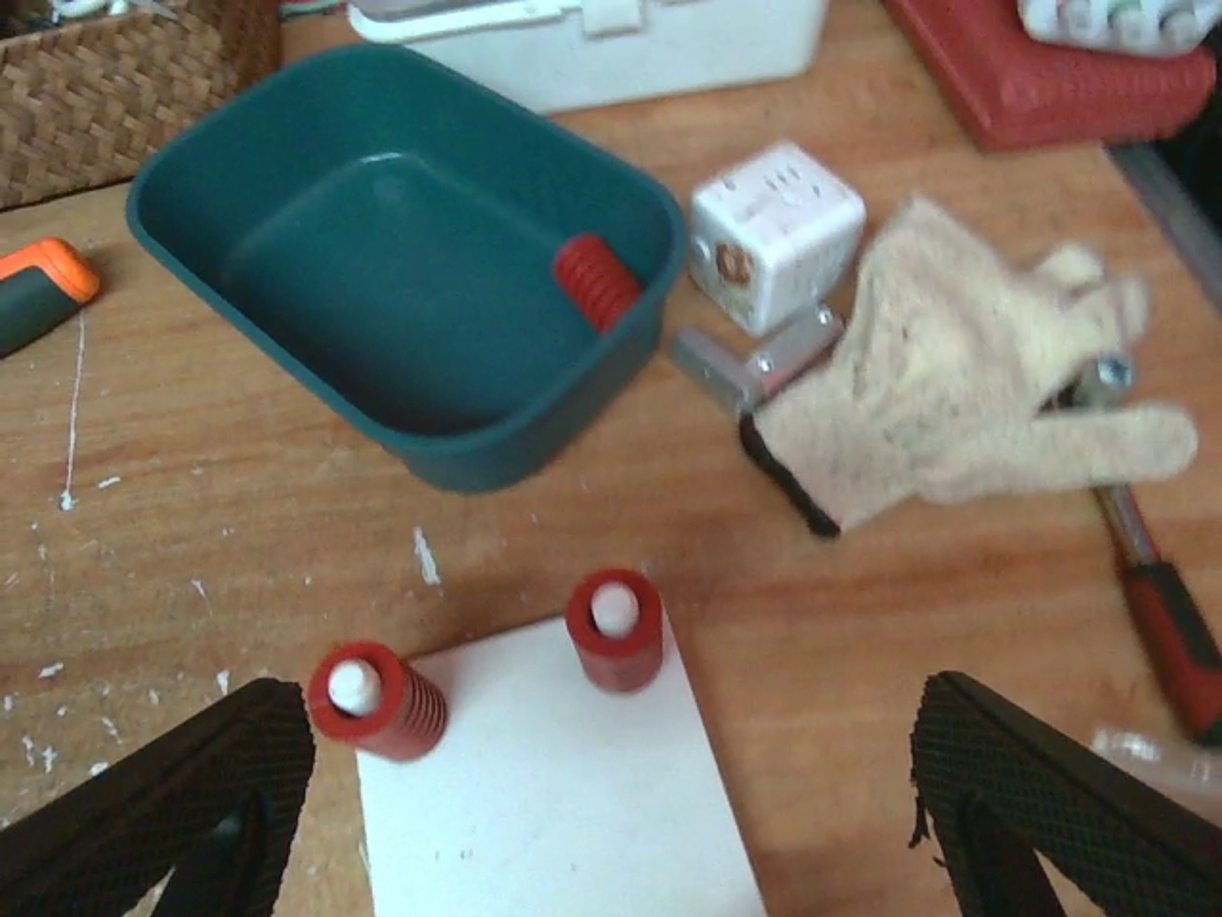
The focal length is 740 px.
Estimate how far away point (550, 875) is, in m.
0.237
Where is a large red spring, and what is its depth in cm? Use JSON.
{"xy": [587, 268], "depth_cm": 34.2}
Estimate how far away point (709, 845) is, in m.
0.238
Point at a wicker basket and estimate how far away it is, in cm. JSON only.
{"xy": [96, 90], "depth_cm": 37.9}
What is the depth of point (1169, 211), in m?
0.395
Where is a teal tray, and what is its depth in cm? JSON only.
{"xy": [371, 211], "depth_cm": 40.5}
